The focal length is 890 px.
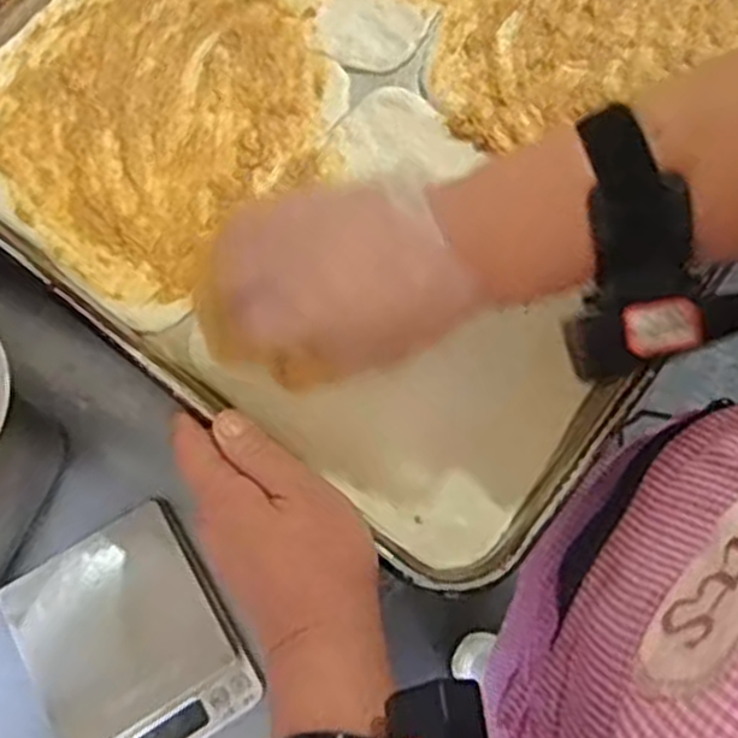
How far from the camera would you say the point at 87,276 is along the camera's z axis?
457 millimetres

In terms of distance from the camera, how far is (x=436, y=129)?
0.473 metres

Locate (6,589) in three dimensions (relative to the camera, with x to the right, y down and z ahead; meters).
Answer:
(-0.202, 0.120, 0.509)

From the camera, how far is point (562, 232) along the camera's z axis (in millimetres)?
342

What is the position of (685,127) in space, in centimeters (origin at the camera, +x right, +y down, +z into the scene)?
(11.7, -9.1, 32.6)

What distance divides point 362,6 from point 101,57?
150 mm

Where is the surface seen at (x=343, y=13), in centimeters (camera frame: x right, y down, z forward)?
(-1.5, -20.2, 48.8)

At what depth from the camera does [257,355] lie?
41.3 centimetres

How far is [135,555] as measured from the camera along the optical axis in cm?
51.2

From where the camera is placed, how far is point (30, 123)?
477 mm

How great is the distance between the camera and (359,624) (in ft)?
1.210

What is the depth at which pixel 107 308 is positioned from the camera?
17.73 inches

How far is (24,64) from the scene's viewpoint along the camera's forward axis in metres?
0.489
